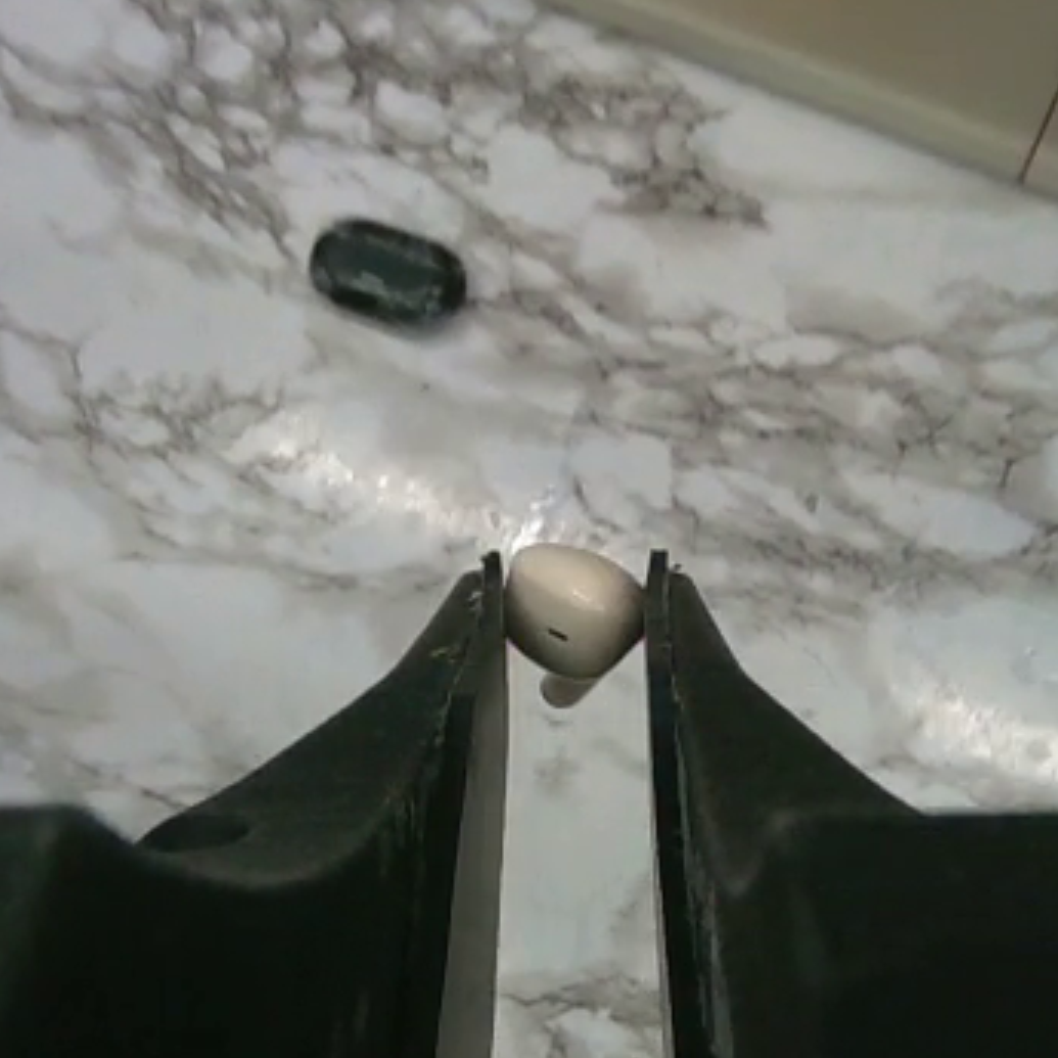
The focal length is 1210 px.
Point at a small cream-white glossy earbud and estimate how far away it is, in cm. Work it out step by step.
Pixel: (578, 611)
Endpoints: (573, 550), (573, 685)
Apparent size = 685 - 550 = 135 px
Real size ~ 1.6 cm
Depth = focal length * real size / apparent size = 1210 * 1.6 / 135 = 14.3 cm
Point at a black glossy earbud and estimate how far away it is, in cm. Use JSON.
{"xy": [384, 271], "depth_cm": 48.4}
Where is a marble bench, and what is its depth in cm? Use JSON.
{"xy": [930, 470], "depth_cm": 47.2}
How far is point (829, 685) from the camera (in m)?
0.45
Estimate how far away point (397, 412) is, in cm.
49.5
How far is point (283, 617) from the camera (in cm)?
47.7
